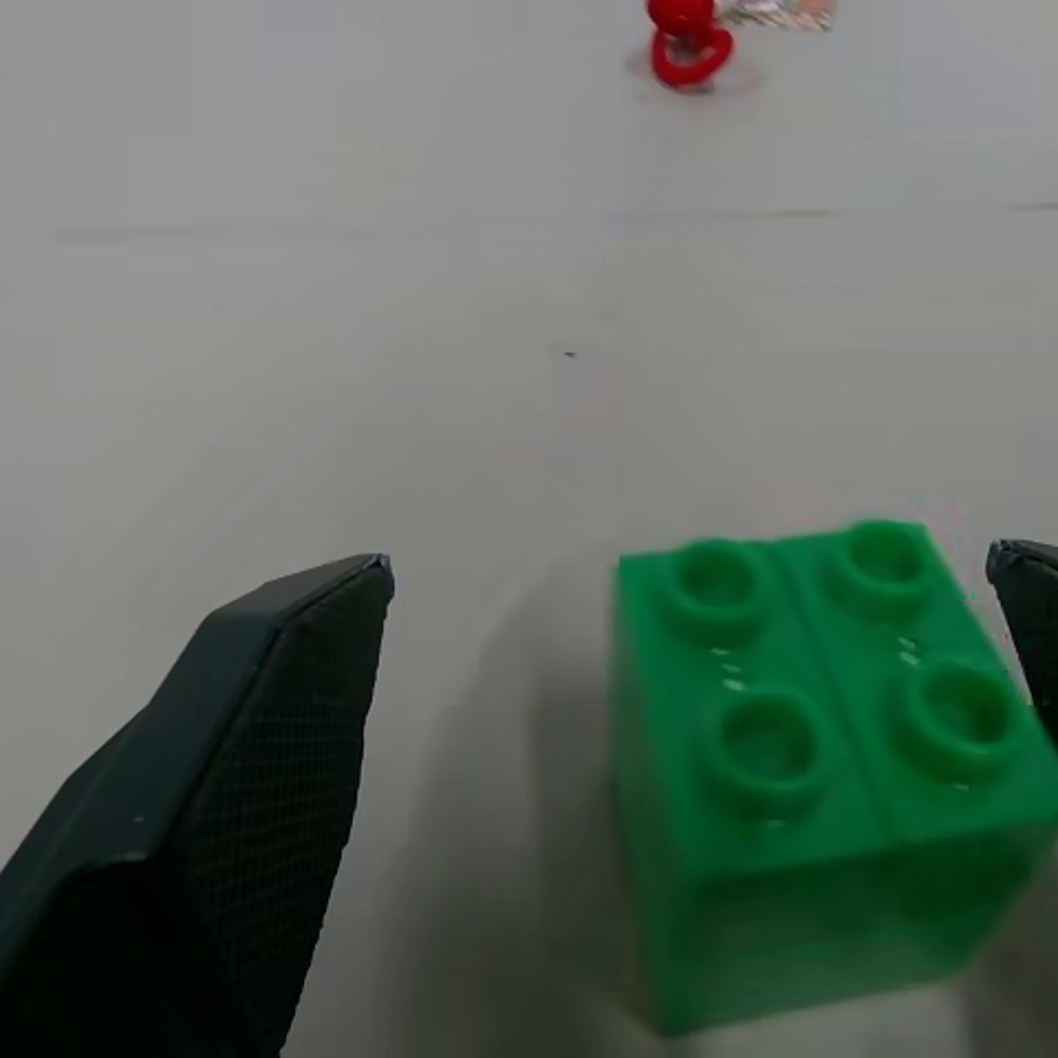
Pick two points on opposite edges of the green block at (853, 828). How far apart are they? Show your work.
Physical size ≈ 4.7 cm
Endpoints: (799, 538), (884, 989)
Apparent size = √((884 − 799)² + (989 − 538)²) = 459 px
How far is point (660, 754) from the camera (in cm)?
7.3
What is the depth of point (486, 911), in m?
0.09
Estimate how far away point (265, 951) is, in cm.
6.4
